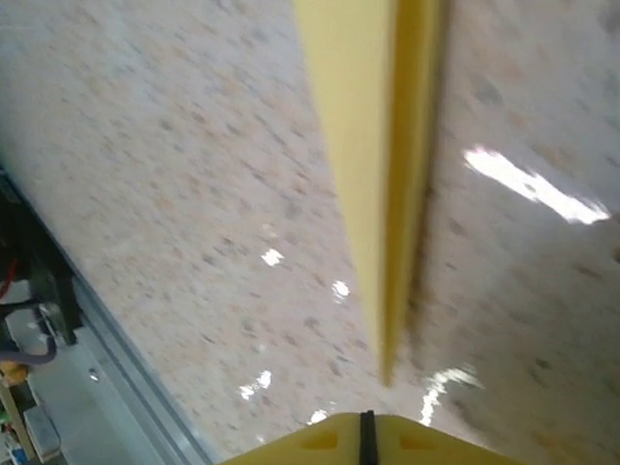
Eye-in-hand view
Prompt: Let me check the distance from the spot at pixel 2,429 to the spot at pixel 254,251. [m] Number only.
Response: 2.777

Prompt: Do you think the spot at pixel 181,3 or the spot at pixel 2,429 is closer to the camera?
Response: spot at pixel 181,3

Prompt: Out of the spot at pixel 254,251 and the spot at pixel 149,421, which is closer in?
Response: spot at pixel 254,251

